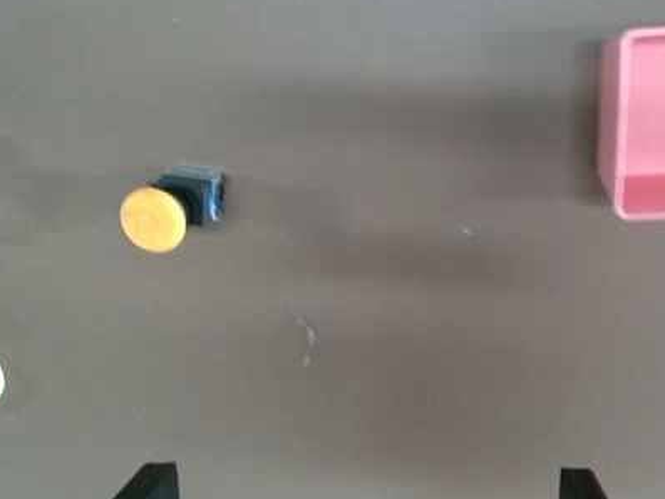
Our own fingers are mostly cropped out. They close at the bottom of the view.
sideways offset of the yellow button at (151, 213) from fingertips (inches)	5.7 left
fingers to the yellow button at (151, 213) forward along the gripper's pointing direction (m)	0.225
